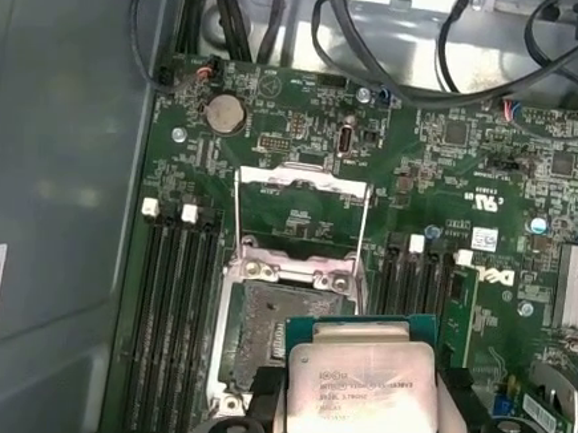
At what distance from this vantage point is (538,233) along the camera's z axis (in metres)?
0.266

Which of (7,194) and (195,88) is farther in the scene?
(195,88)

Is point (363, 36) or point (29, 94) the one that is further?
point (363, 36)

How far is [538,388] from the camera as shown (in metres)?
0.236

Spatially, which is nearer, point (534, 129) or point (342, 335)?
point (342, 335)

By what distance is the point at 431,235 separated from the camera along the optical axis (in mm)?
264

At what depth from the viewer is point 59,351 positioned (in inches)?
9.45

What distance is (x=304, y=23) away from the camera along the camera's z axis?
293 millimetres

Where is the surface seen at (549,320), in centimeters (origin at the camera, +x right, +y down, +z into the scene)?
(13.6, 5.5, 26.8)

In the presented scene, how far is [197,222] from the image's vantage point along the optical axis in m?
0.274

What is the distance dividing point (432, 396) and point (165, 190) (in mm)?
183

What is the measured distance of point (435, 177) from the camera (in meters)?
0.273

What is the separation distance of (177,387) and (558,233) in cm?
21.6

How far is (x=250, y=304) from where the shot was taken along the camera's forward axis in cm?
28.0

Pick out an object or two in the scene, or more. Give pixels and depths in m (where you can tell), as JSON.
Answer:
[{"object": "thin dark-metal cpu cover", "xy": [302, 177]}, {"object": "green circuit board", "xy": [467, 157], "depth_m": 0.272}]

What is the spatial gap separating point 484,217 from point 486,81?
0.077m

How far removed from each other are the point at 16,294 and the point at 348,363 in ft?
0.409

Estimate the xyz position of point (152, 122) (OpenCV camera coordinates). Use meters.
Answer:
(-0.073, -0.051, 0.288)
